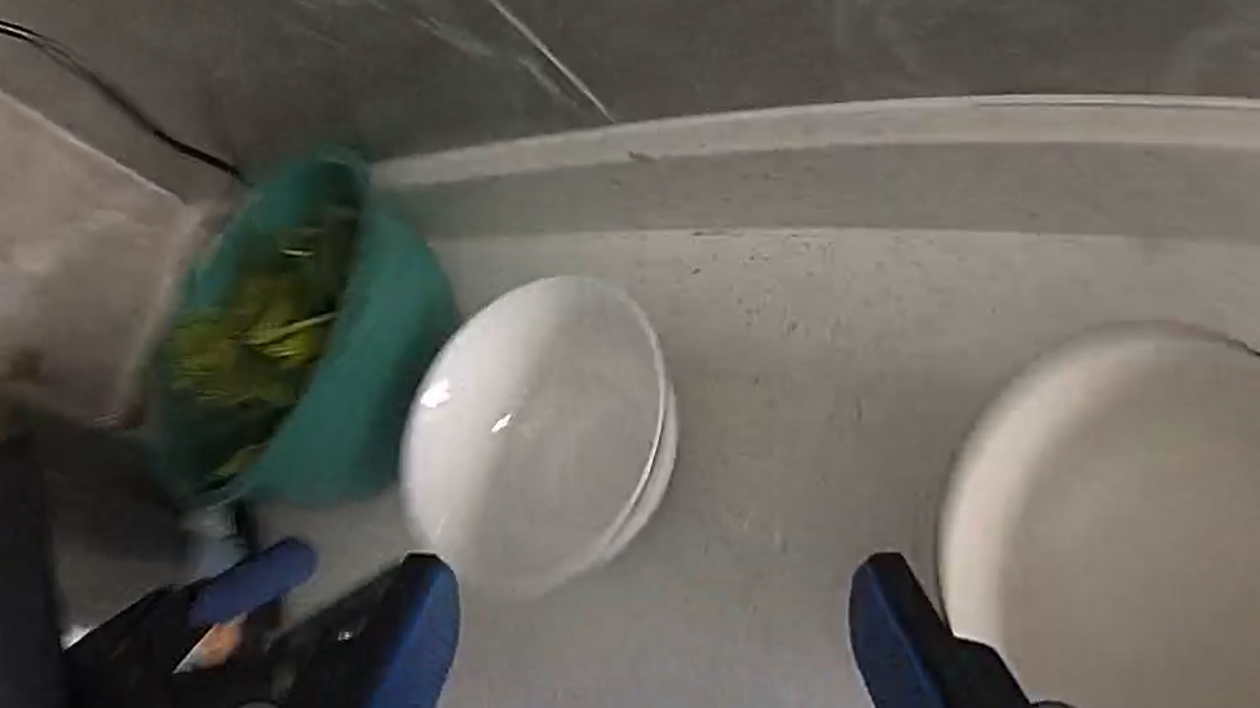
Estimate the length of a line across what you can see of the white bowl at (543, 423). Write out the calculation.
Actual size ≈ 10.6 cm
Edges: (404, 505), (666, 371)
Size in the image = sqrt((666 - 404)^2 + (505 - 371)^2) = 294 px
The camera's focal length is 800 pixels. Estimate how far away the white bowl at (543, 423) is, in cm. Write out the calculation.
Depth = focal length * actual size / size in the image = 800 * 10.6 / 294 = 28.8 cm
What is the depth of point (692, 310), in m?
0.295
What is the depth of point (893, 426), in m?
0.240
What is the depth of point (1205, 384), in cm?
16.7
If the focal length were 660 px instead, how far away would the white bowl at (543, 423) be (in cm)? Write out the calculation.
Depth = focal length * actual size / size in the image = 660 * 10.6 / 294 = 23.8 cm
